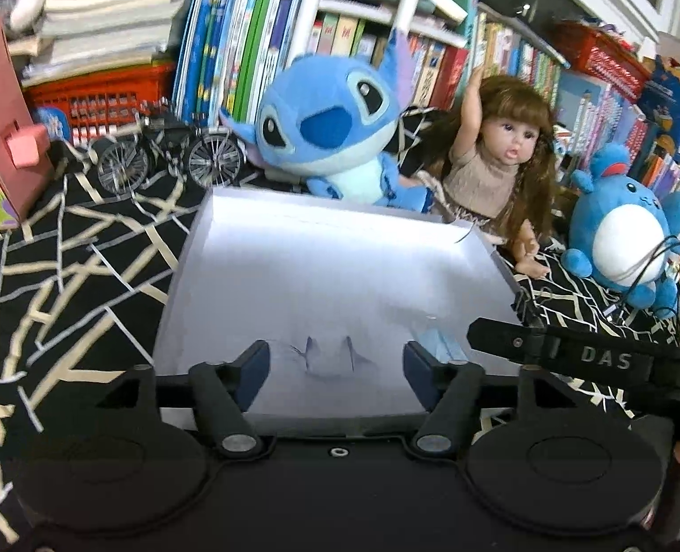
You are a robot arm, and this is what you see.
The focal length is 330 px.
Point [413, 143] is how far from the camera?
17 in or so.
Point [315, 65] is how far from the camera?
11 in or so.
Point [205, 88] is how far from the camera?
13 in or so.
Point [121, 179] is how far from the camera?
12 in or so.
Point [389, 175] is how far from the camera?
14 in or so.
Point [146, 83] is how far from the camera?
11 in or so.
